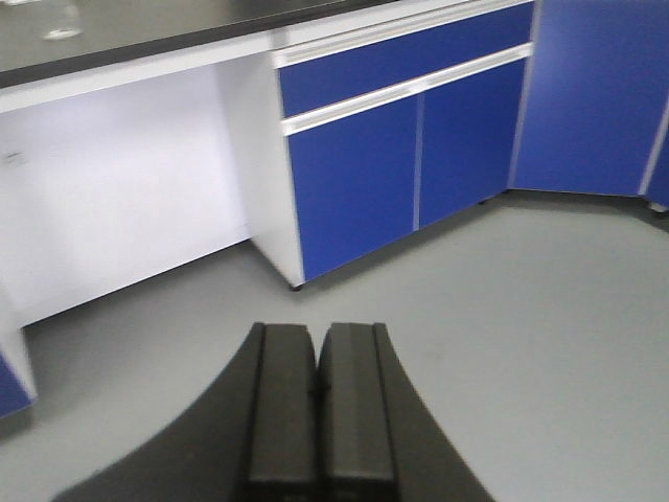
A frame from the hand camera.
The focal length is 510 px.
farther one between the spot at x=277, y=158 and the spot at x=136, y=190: The spot at x=136, y=190.
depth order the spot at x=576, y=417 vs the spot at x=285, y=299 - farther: The spot at x=285, y=299.
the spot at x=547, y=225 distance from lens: 1.6m.
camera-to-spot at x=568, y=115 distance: 1.5m.
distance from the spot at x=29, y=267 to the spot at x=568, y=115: 1.5m.
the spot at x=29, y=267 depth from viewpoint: 1.3m.
